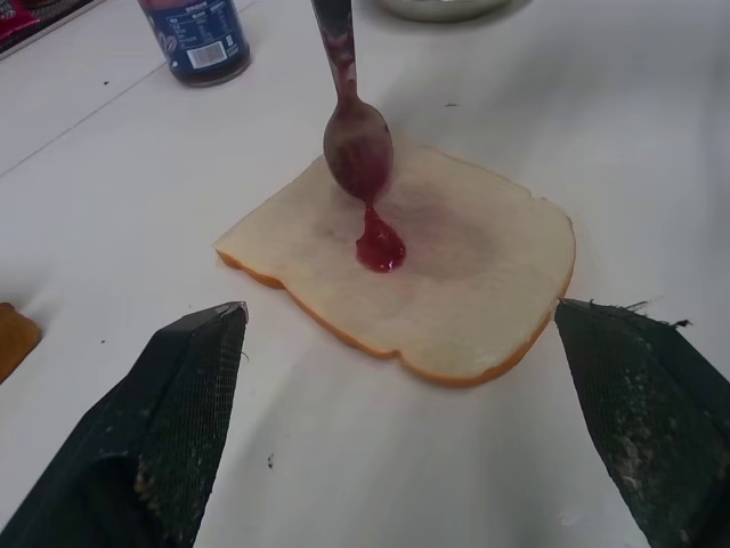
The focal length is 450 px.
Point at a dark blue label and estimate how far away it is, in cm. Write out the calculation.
Location: (199, 34)
Endpoints: (161, 45), (237, 18)
Size in the image = √((237 - 161)² + (45 - 18)²) = 81 px
Real size ≈ 5.2 cm
Distance = focal length · real size / size in the image = 450 · 5.2 / 81 = 28.9 cm
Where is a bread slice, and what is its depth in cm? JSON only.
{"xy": [464, 307], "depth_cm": 16.4}
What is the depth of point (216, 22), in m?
0.279
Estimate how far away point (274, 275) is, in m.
0.186
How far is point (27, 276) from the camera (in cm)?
22.0
